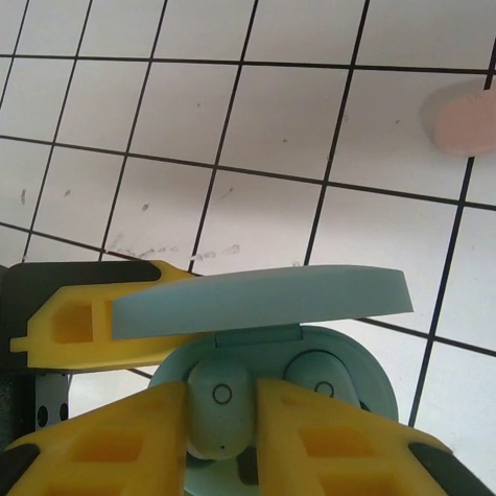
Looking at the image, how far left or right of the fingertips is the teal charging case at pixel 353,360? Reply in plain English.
Just about 3.0 centimeters to the right.
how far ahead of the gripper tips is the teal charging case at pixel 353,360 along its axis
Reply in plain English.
That'd be 0.5 centimeters.
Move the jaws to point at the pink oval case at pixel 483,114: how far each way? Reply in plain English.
Correction is 19.2 centimeters to the right and 2.9 centimeters up.
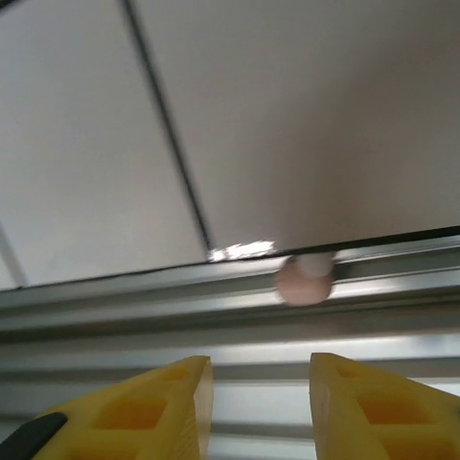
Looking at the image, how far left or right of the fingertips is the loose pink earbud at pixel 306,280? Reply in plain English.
Just about 1.6 centimeters to the right.
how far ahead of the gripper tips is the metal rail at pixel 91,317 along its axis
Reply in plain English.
That'd be 7.8 centimeters.
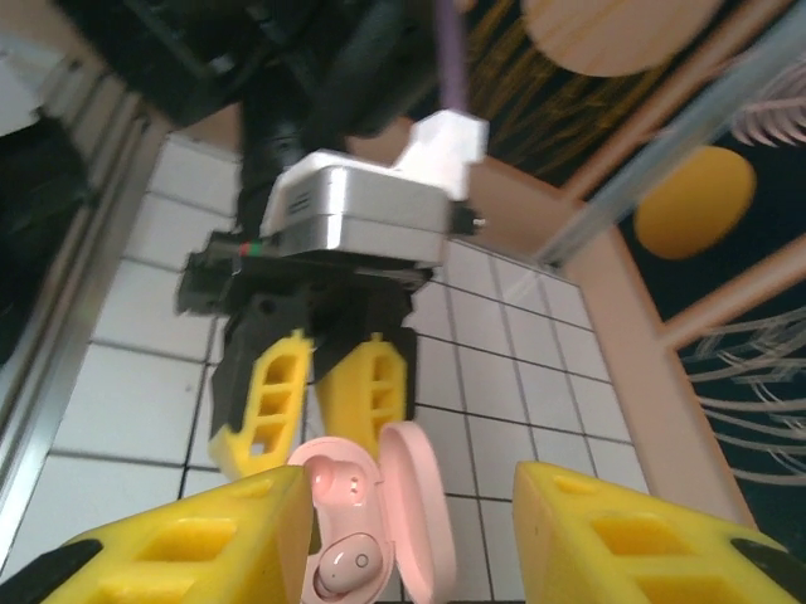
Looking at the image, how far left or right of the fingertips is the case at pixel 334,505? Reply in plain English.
Just about 2.6 centimeters to the left.
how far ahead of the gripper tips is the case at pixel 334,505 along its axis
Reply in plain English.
That'd be 5.7 centimeters.
